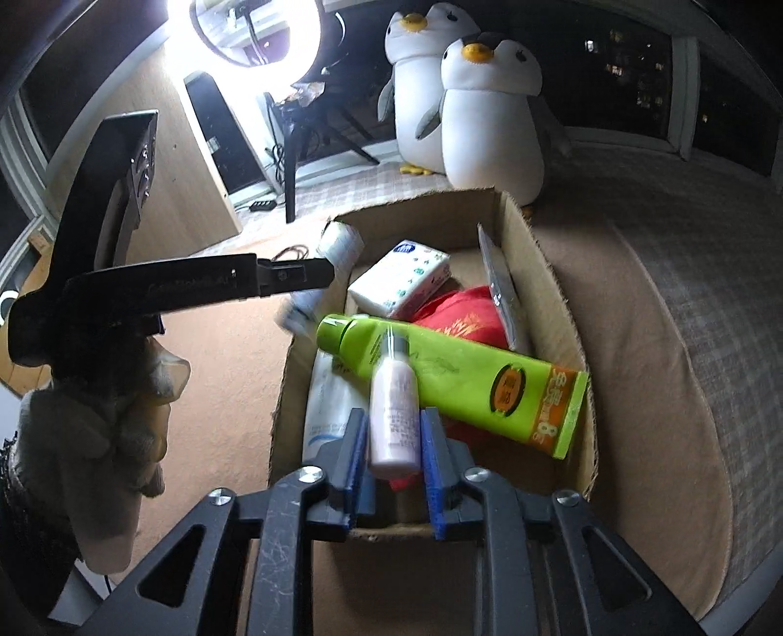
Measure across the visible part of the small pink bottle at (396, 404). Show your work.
Real span ≈ 1.9 cm
Opposite edges: (369, 406), (419, 404)
Apparent span = √((419 - 369)² + (406 - 404)²) = 50 px
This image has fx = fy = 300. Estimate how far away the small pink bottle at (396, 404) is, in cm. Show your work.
Depth = focal length × real span / apparent span = 300 × 1.9 / 50 = 11.4 cm
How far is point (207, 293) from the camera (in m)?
0.090
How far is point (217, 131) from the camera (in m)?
0.410
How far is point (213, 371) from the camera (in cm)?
28.8
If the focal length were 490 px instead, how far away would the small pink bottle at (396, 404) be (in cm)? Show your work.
Depth = focal length × real span / apparent span = 490 × 1.9 / 50 = 18.6 cm
